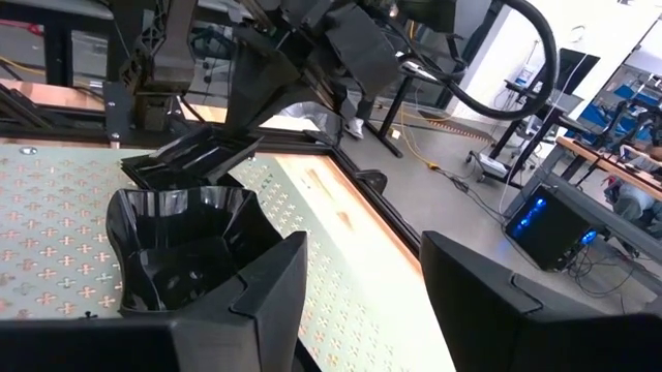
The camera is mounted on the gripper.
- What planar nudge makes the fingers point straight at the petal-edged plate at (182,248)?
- left: 112 mm, then down: 60 mm
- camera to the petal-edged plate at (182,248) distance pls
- 219 mm
